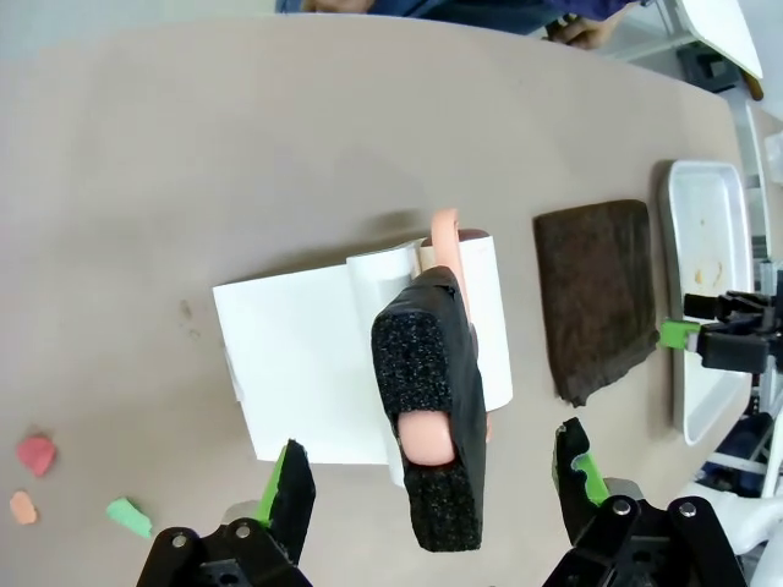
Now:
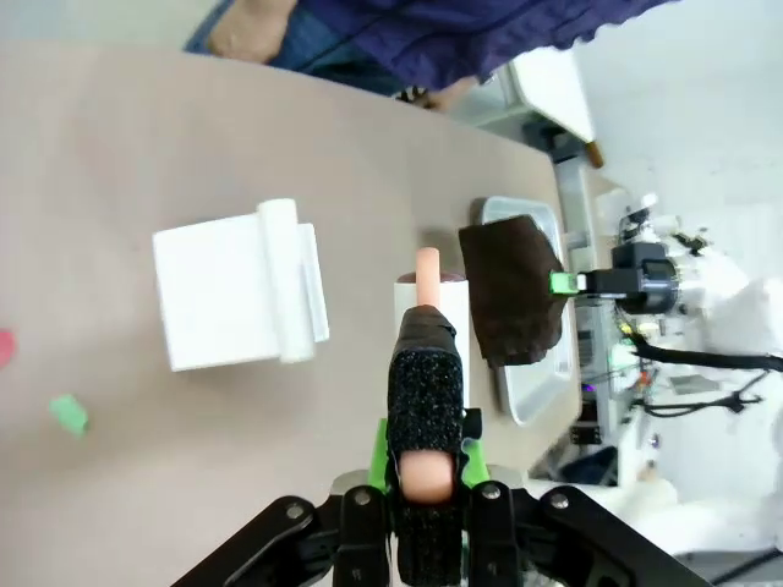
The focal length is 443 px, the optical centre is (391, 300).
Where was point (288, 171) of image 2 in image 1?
[410, 158]
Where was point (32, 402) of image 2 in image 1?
[85, 507]
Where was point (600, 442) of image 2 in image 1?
[757, 411]
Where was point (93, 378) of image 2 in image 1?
[154, 477]
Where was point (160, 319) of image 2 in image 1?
[236, 398]
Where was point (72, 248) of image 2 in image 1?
[102, 323]
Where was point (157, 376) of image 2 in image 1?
[237, 466]
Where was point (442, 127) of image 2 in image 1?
[613, 71]
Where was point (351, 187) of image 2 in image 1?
[504, 168]
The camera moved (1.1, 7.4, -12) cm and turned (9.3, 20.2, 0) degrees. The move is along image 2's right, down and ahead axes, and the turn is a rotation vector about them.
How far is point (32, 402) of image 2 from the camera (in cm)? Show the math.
Same point in image 1: (85, 507)
Lens distortion: too large to triangulate
Depth ≈ 21.7 cm
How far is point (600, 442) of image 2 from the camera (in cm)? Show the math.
Same point in image 1: (757, 411)
Lens distortion: too large to triangulate
Depth ≈ 193.0 cm
